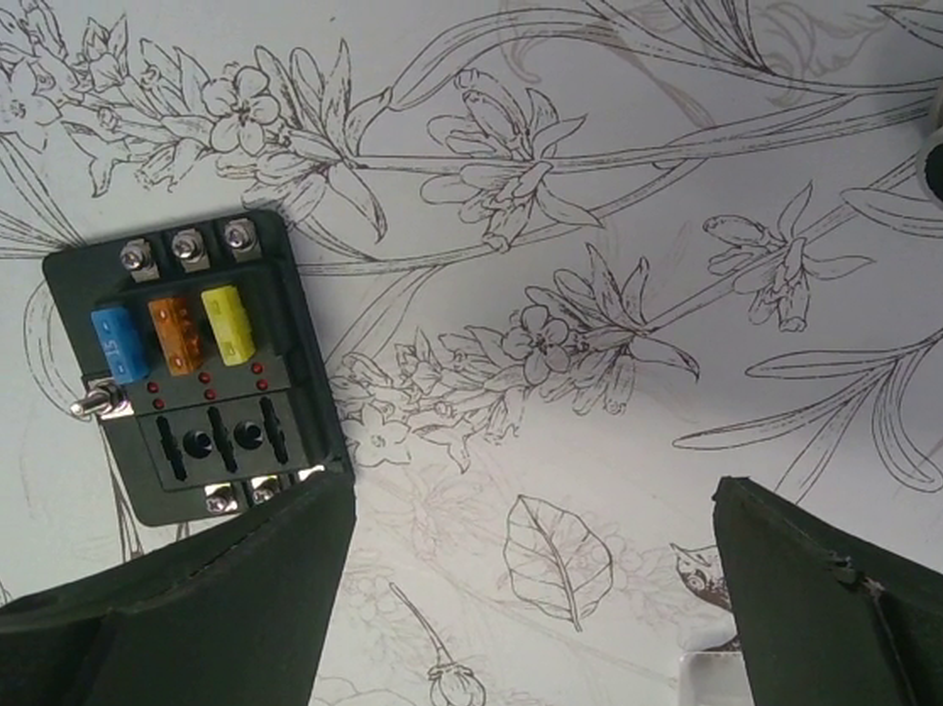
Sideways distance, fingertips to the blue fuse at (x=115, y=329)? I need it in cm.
left 10.2 cm
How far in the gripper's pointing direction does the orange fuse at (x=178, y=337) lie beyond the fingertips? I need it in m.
0.039 m
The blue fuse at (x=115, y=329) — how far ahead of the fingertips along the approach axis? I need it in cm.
4.0 cm
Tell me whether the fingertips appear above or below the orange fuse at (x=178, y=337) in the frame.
below
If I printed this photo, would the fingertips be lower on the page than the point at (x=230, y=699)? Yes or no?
no
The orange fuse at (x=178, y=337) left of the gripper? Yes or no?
yes
